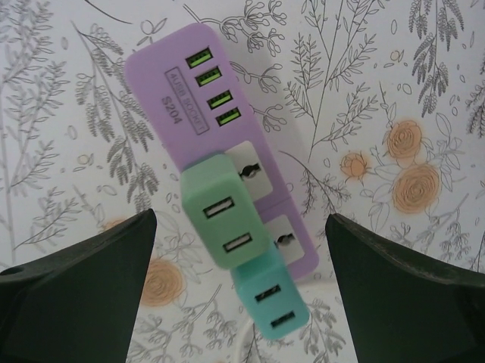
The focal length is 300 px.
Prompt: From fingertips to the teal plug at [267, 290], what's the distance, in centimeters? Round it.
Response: 4

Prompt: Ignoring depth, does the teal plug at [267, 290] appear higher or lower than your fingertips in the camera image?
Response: lower

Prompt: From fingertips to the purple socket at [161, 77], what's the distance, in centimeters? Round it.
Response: 8

